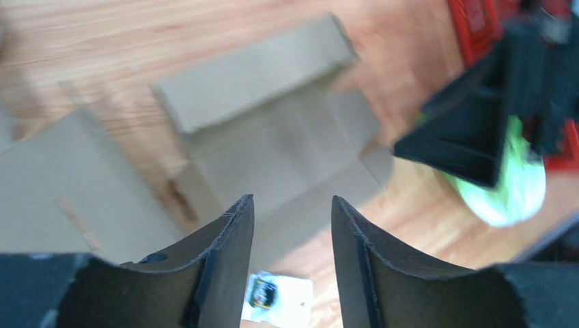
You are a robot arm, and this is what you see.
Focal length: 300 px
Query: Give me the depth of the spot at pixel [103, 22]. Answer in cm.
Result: 30.5 cm, roughly.
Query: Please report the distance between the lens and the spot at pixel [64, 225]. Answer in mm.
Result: Looks like 270 mm.
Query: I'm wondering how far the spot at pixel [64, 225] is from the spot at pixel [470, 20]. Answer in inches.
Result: Just about 21.7 in.
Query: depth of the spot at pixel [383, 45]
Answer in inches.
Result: It's 16.0 in away.
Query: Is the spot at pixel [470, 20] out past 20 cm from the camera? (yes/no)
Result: Yes.
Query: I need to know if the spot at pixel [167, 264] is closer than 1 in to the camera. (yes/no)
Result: No.
